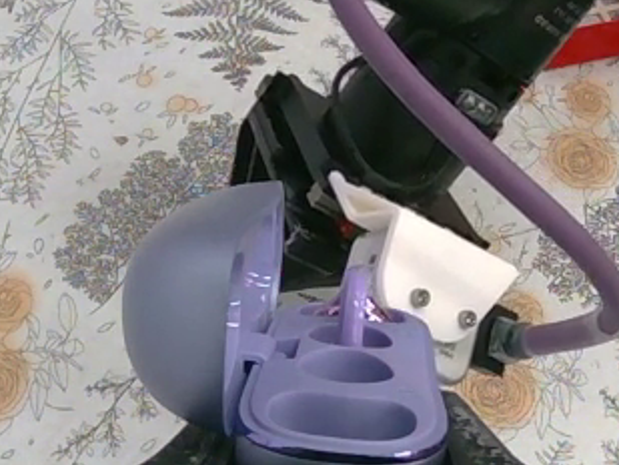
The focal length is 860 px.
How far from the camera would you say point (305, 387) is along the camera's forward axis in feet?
0.37

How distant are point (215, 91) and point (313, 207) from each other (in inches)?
7.78

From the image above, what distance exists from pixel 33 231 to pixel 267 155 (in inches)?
6.13

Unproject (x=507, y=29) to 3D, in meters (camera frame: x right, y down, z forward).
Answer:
(0.067, -0.068, 0.293)

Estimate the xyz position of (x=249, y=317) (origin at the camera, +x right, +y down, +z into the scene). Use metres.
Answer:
(-0.008, 0.012, 0.118)

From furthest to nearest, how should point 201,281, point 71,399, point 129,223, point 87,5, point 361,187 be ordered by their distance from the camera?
1. point 87,5
2. point 129,223
3. point 71,399
4. point 361,187
5. point 201,281

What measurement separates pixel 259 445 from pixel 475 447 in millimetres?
28

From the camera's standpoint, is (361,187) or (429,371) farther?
(361,187)

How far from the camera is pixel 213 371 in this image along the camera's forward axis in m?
0.12

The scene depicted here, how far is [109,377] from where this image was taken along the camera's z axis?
1.314 ft

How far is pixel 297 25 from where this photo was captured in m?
0.51

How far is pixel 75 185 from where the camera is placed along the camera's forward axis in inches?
17.79

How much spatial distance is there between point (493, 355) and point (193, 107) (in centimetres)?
26.3

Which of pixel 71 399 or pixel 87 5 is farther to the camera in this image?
pixel 87 5

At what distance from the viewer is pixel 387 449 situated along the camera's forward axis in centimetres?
10.3

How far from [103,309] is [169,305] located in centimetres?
31.4

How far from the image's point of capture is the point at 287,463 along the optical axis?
10.4cm

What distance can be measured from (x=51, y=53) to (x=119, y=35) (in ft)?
0.13

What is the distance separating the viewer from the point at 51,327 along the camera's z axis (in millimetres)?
412

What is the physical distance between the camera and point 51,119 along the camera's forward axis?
472 millimetres

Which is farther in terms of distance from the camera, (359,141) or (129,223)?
(129,223)

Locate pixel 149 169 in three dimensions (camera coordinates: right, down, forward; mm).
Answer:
(-83, -32, 458)

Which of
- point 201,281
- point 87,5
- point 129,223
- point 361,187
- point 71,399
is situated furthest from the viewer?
point 87,5
